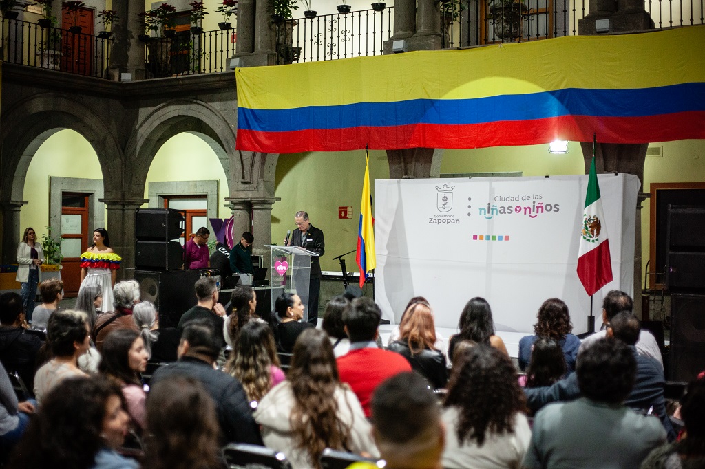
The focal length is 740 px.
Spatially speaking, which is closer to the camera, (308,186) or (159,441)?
(159,441)

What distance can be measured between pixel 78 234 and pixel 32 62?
351 centimetres

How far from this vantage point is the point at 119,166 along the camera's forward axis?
12398mm

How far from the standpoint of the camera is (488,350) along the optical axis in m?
2.71

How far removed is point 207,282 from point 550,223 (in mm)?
4324

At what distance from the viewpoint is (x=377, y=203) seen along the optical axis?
9.33 metres

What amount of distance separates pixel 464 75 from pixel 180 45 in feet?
18.5

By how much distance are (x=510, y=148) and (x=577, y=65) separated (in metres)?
3.57

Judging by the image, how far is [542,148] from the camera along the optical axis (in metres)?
11.6

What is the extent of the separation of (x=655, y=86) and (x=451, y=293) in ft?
10.5

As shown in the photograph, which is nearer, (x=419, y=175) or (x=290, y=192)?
(x=419, y=175)

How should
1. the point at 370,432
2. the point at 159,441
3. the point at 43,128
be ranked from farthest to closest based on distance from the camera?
the point at 43,128, the point at 370,432, the point at 159,441

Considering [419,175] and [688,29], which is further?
[419,175]

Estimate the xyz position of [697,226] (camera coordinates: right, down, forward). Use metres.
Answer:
(2.70, -0.06, 5.79)

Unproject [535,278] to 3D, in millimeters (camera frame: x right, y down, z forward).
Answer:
(2065, 494, 8359)

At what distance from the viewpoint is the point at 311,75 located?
10016 mm

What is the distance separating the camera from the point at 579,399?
2.65 meters

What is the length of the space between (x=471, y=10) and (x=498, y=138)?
3.79 metres

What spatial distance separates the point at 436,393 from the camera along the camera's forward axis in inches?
151

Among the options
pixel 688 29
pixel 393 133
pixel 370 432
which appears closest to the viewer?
pixel 370 432

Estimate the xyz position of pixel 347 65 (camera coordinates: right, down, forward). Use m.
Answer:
(-0.07, -2.23, 9.75)

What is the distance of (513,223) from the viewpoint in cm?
845

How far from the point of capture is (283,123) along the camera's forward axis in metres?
10.2
